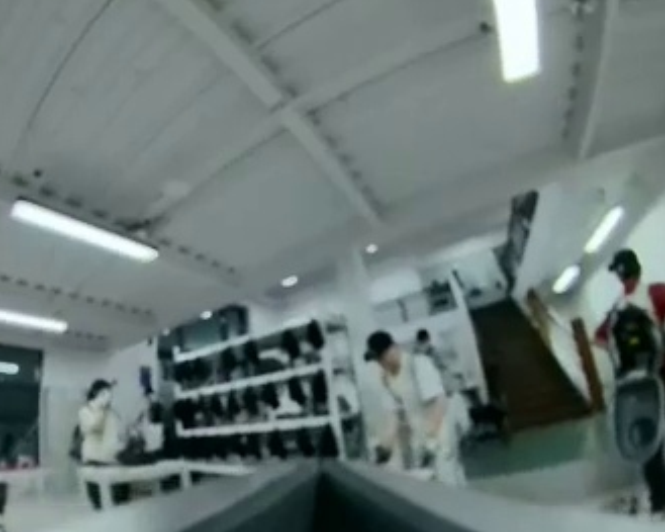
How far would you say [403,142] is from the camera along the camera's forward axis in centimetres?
234.4

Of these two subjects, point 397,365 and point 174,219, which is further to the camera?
point 174,219

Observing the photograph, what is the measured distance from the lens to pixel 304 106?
1897mm

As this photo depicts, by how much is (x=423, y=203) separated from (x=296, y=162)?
129.2 cm

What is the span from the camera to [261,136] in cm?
205.7

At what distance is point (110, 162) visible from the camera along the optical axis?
187.9 centimetres

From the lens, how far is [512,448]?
2756 millimetres

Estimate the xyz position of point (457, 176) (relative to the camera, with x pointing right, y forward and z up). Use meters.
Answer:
(1.193, 2.813, 0.870)

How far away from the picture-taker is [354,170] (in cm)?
254.8

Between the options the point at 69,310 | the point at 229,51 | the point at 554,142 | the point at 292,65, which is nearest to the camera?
the point at 229,51

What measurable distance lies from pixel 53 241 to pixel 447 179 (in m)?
3.876

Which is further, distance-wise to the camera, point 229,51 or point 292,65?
point 292,65

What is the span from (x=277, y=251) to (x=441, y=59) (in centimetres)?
249.9

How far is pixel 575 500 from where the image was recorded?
5.242 ft

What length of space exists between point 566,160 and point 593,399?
10.228 ft

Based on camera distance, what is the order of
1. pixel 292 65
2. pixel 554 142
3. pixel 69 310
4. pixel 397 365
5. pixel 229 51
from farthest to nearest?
pixel 69 310 → pixel 554 142 → pixel 397 365 → pixel 292 65 → pixel 229 51

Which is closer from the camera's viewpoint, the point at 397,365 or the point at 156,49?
the point at 156,49

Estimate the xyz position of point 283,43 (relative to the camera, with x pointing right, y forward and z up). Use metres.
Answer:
(-0.252, 1.520, 1.243)

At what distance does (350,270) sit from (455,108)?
1732 mm

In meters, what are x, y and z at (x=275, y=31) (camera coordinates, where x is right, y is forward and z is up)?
(-0.285, 1.448, 1.272)

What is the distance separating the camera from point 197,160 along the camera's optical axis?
2114 mm

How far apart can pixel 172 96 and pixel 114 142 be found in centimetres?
56.0

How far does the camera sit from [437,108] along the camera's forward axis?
6.797 feet
